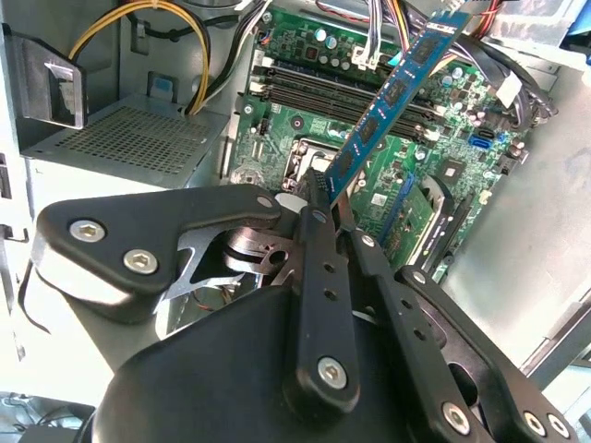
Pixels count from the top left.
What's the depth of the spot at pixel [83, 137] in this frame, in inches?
8.7 in
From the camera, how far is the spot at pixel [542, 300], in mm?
266 mm
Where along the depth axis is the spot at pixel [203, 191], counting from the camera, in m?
0.106 m
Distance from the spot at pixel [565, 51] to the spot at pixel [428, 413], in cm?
17.7 cm
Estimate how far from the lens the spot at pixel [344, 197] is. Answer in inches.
6.2 in
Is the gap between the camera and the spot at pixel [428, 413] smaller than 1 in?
nope
